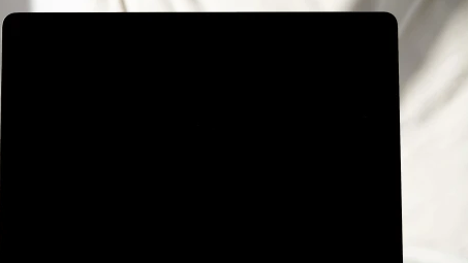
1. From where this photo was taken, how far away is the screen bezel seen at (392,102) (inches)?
39.3 inches.
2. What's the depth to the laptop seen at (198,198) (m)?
0.987 meters.
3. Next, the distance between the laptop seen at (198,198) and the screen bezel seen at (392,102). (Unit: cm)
16.3 centimeters.
